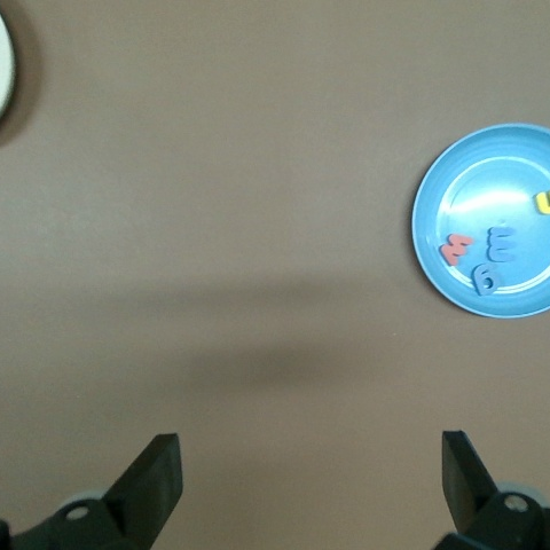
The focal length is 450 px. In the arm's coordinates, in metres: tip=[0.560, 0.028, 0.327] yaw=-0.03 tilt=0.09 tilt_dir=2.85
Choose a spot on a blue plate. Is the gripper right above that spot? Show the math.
Blue plate: at (511, 209)
Going straight down, the gripper lands at: (354, 302)
Gap right in the picture ≈ 0.169 m
Gap up in the picture ≈ 0.100 m
Picture right, in the arm's axes = (cos(yaw), sin(yaw)) = (cos(-0.03), sin(-0.03)) = (1.000, -0.030)
Picture up, in the arm's axes = (-sin(yaw), cos(yaw)) = (0.030, 1.000)
Move = gap right × picture right + gap up × picture up = 0.169 × (1.000, -0.030) + 0.100 × (0.030, 1.000) = (0.172, 0.095) m
Target = tip + move = (0.560, 0.028) + (0.172, 0.095) = (0.732, 0.123) m
Distance to move = √(0.172² + 0.095²) = 0.196 m
Lined up (within 0.02 m)? 0.196 ≥ 0.02, so no
